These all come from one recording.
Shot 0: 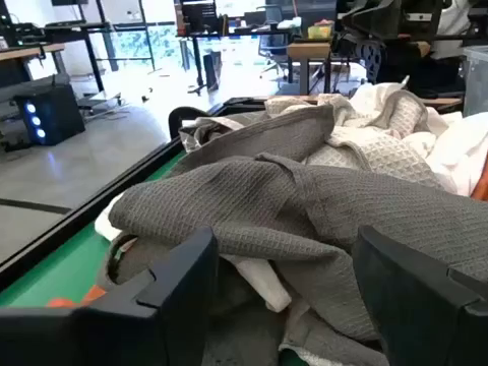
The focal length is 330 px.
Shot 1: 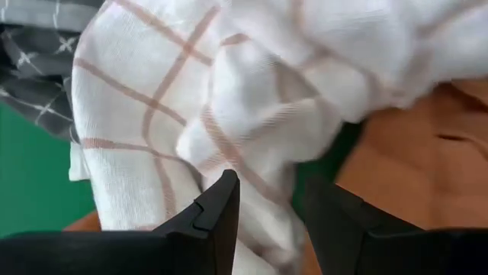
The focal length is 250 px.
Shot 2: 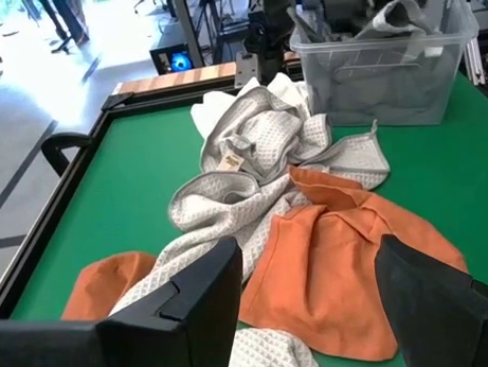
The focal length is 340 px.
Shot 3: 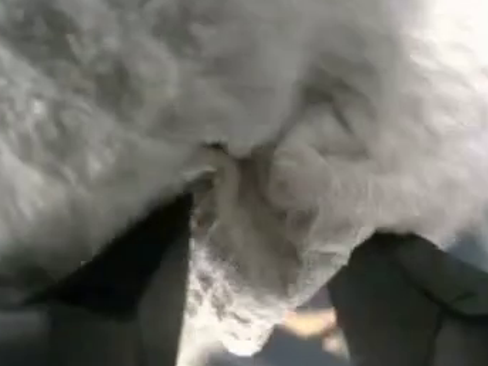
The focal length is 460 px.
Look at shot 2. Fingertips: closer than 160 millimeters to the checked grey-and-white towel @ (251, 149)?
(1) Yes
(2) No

(2) No

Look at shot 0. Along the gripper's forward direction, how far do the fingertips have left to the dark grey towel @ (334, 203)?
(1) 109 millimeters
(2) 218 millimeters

(1) 109 millimeters

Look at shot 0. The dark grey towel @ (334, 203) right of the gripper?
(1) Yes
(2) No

(1) Yes

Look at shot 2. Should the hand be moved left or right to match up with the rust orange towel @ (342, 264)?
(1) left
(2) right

(2) right

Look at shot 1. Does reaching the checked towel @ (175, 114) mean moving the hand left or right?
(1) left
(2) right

(1) left

